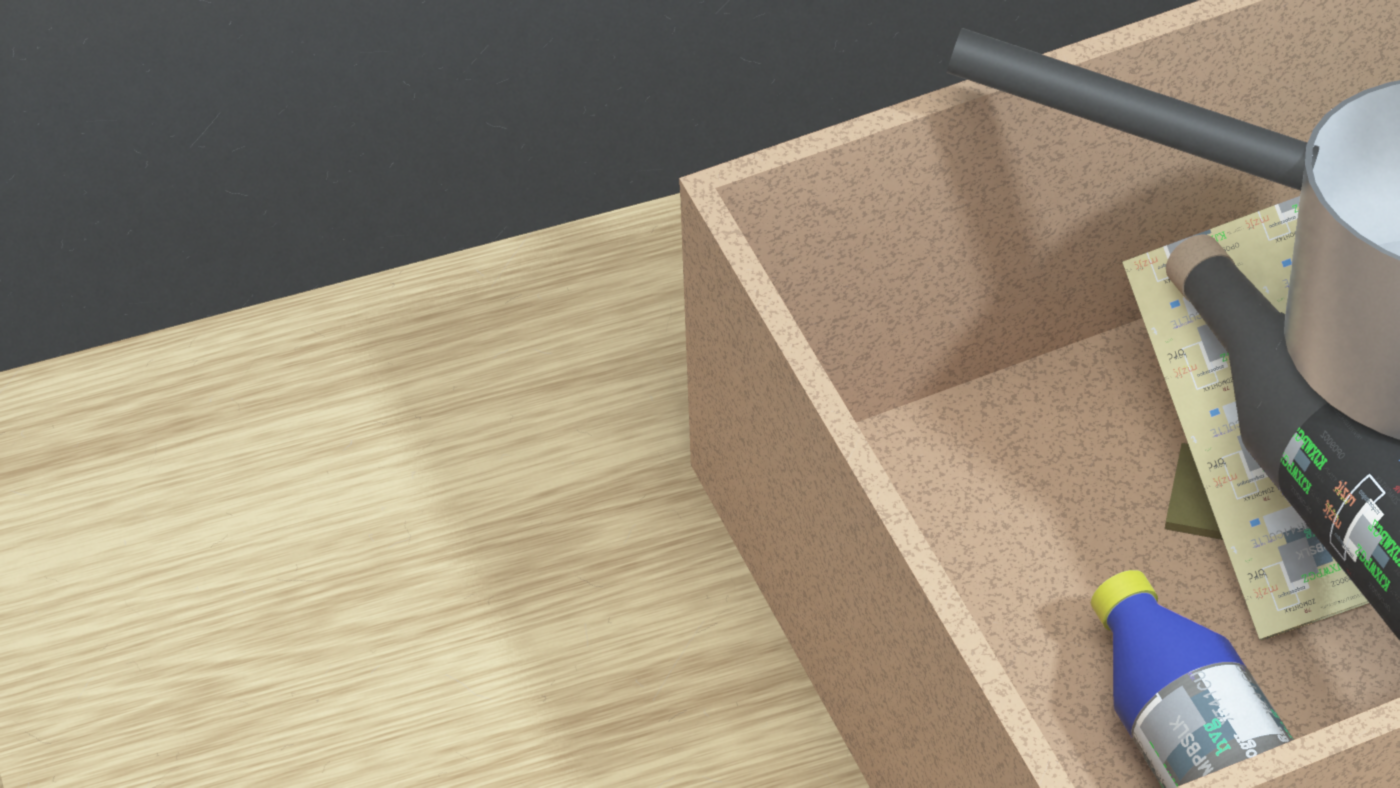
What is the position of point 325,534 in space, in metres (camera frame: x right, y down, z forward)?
(-0.190, 0.071, 1.750)

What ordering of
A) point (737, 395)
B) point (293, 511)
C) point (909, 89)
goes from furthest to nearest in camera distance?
point (909, 89)
point (293, 511)
point (737, 395)

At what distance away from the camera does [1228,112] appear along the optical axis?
5.643 feet

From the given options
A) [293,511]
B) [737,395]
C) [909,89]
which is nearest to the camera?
[737,395]

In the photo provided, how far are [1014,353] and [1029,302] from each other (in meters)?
0.039

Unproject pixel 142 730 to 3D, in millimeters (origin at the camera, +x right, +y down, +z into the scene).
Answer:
(-272, 164, 1679)

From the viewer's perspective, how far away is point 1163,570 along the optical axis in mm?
1721

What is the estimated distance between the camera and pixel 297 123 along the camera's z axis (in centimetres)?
202.4

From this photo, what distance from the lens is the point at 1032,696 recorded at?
5.499ft

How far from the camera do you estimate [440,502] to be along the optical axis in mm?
1761

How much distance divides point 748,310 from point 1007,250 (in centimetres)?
21.3

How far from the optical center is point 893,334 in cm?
174.0

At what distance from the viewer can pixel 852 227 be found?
1661 millimetres

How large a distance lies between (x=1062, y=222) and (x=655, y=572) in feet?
0.885

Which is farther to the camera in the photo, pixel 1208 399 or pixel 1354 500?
pixel 1208 399

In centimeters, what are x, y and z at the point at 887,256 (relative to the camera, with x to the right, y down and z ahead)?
(9.2, -6.8, 169.0)

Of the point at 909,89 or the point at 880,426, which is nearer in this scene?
the point at 880,426

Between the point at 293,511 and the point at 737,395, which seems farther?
the point at 293,511

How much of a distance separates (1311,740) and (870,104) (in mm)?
852

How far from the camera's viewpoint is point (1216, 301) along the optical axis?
167.4 cm

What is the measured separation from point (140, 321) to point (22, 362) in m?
0.076

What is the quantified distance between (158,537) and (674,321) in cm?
29.6

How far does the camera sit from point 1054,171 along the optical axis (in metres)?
1.696
